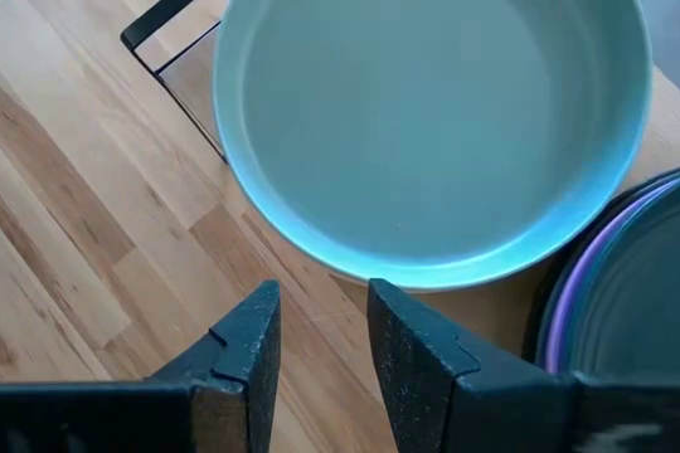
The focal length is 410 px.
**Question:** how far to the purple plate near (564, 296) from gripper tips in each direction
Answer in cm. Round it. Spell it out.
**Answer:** Ten centimetres right, then three centimetres down, then five centimetres forward.

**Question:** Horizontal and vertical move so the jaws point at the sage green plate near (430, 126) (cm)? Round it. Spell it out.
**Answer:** Six centimetres right, then three centimetres up.

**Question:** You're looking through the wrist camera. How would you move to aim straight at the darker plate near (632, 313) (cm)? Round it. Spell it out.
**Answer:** Thirteen centimetres right, then three centimetres down.

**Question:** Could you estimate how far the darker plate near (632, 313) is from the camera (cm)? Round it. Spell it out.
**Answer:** Sixteen centimetres.

